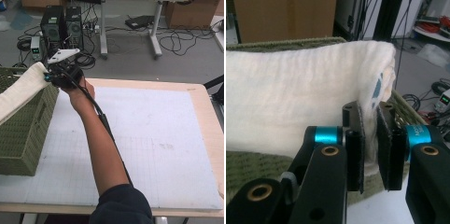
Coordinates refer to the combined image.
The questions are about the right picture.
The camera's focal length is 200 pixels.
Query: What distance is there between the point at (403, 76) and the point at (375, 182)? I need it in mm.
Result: 1752 mm
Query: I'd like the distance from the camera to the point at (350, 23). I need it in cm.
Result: 194.5 cm
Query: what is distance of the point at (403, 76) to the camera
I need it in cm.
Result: 187.4 cm
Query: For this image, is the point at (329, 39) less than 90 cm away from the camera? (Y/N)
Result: Y
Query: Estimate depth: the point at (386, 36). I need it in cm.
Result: 119.2 cm
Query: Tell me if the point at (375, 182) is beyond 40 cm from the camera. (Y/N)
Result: N
